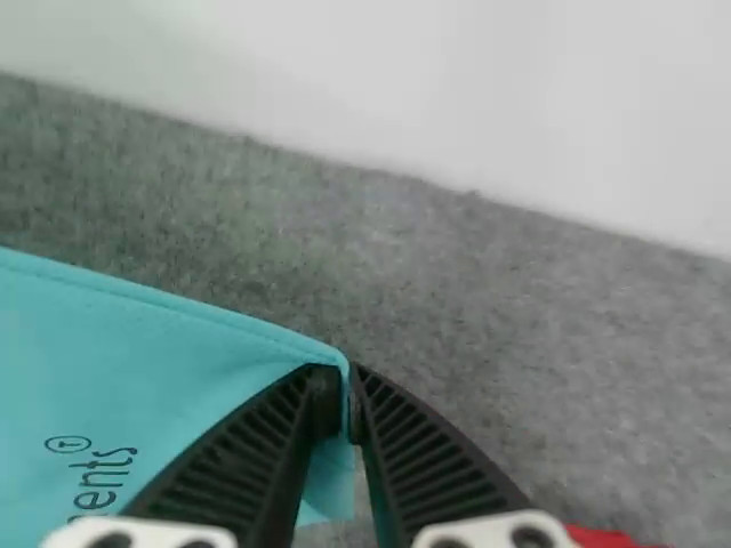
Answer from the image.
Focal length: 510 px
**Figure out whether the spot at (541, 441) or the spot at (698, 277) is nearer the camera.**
the spot at (541, 441)

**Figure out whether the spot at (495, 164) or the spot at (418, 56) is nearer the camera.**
the spot at (418, 56)

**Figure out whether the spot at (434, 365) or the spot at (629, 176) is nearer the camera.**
the spot at (434, 365)

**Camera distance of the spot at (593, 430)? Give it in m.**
0.282 m

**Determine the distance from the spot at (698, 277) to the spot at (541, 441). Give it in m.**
0.171 m

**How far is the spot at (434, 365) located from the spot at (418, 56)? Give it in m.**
0.158 m

